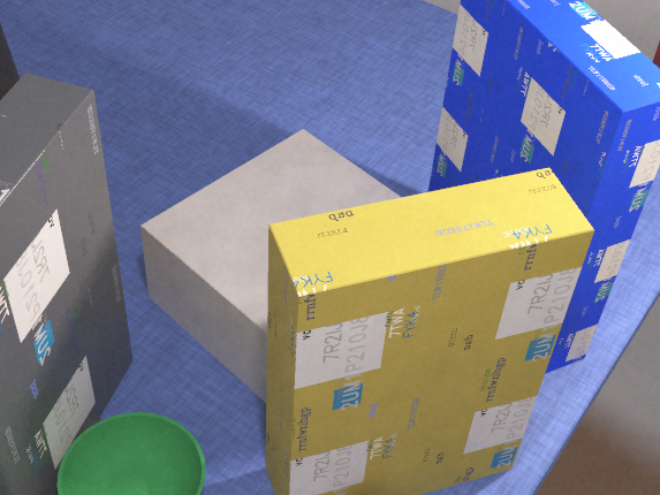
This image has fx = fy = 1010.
1. What's the depth to the bowl at x=131, y=470? Answer in a sentence.
The camera is 0.783 metres from the bowl at x=131, y=470.
2. How long would a straight line from point x=62, y=227 to point x=559, y=350 be? Tell me briefly.
About 0.429 metres.
3. Estimate the camera's range to the box at x=555, y=115. Tell me briefly.
0.727 metres.
4. From the camera's point of view, is point x=251, y=408 more than 1.4 metres away?
no
5. closest to cam between point x=416, y=121 and point x=162, y=443? Answer in a sentence.
Point x=162, y=443 is the nearer one.
